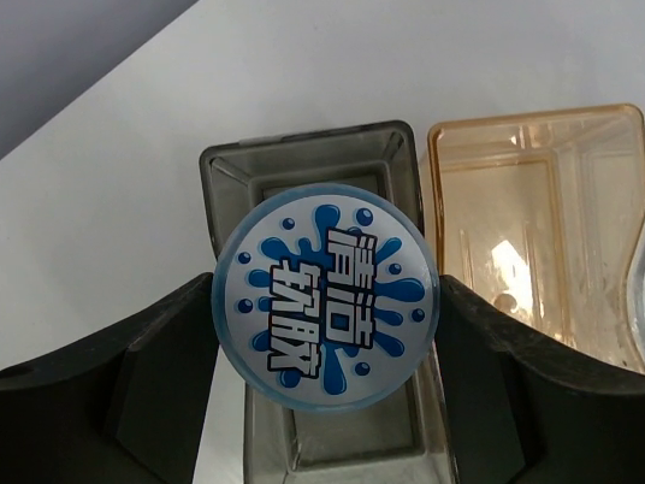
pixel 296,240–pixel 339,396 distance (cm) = 4
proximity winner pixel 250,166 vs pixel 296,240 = pixel 296,240
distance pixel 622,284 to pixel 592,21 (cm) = 14
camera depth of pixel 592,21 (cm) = 23
